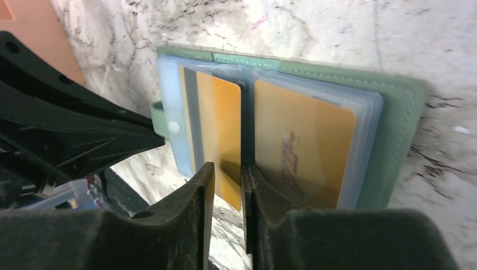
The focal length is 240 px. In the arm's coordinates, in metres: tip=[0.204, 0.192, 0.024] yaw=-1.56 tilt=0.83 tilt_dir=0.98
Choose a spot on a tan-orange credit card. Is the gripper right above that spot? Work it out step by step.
Tan-orange credit card: pixel (305, 126)
Spot straight below the gripper: (229, 166)
Error right in the image ≈ 0.046 m
Error up in the image ≈ 0.041 m
Image right, in the arm's axes = (cos(yaw), sin(yaw)) = (cos(-1.56), sin(-1.56)) = (0.011, -1.000)
Image up, in the arm's axes = (-sin(yaw), cos(yaw)) = (1.000, 0.011)
Move = error right × image right + error up × image up = 0.046 × (0.011, -1.000) + 0.041 × (1.000, 0.011) = (0.042, -0.046) m
Goal = tip + move = (0.204, 0.192) + (0.042, -0.046) = (0.246, 0.146) m
Distance to move = √(0.042² + (-0.046)²) = 0.062 m
Lined up (within 0.02 m)? 0.062 ≥ 0.02, so no
